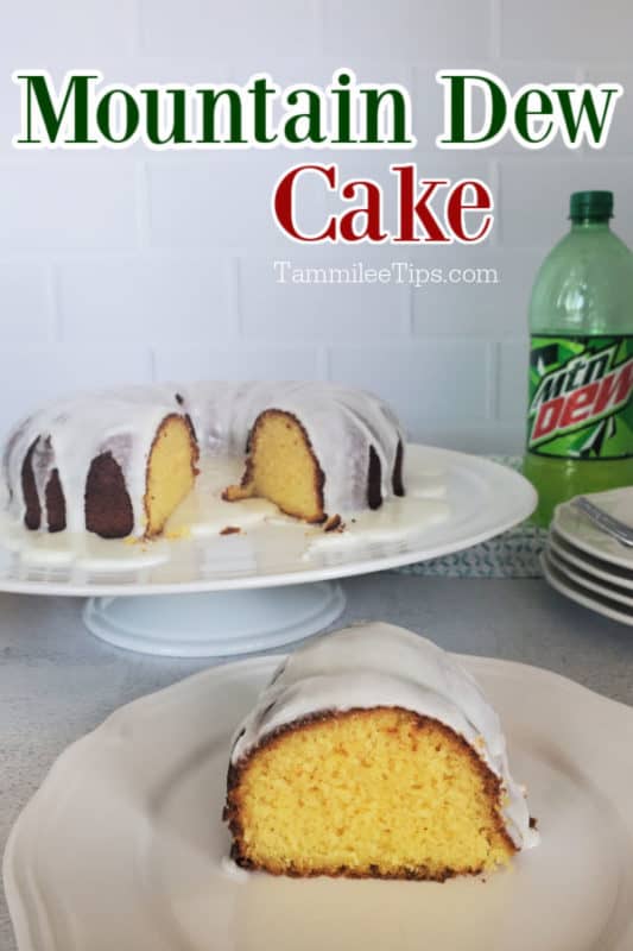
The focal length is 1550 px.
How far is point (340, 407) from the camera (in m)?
0.923
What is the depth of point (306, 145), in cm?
117.0
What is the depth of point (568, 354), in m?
0.918
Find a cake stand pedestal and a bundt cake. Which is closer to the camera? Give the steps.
Cake stand pedestal: pixel (214, 619), depth ≈ 81.4 cm
Bundt cake: pixel (374, 766), depth ≈ 57.5 cm
Comparison: 57.5 < 81.4
Closer to the camera: bundt cake
